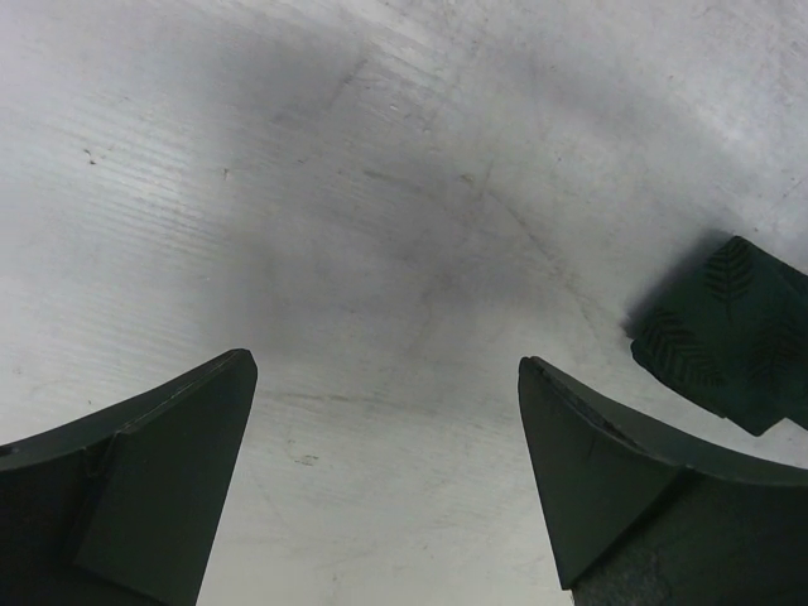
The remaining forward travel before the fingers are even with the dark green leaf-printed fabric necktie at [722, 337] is 1.9 cm.
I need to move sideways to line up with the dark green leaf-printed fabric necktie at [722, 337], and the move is 11.4 cm to the right.
